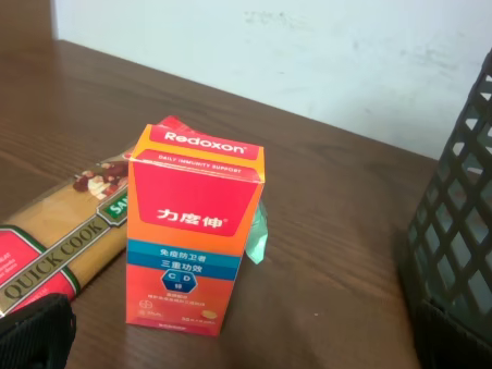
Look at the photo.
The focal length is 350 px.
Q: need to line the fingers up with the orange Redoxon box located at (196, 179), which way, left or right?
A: left
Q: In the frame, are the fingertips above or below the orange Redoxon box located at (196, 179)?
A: below
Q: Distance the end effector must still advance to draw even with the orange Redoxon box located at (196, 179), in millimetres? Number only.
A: 91
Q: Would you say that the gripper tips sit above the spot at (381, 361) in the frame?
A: yes
